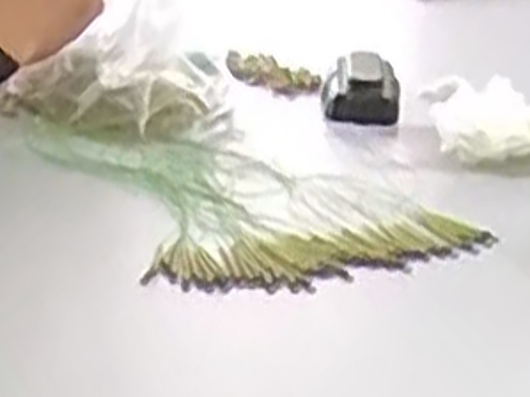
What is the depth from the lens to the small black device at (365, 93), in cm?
82.0
